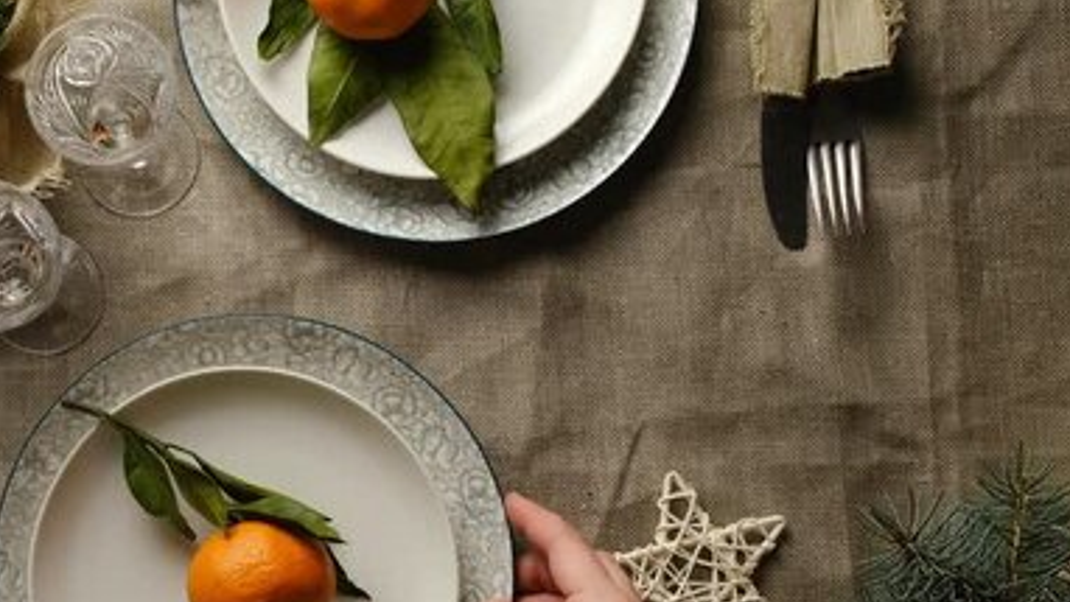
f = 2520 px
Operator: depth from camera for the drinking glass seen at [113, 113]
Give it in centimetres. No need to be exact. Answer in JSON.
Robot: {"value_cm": 130}
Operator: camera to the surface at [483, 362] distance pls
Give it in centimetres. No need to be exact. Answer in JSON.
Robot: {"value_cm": 131}
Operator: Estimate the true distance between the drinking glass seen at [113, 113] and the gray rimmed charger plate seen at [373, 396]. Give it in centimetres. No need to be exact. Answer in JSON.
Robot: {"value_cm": 20}
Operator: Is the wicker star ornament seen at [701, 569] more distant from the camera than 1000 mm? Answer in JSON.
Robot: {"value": true}
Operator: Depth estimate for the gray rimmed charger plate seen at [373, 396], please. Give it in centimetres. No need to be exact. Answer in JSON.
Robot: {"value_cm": 130}
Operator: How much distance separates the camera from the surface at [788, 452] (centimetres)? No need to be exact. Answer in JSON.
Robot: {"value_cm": 130}
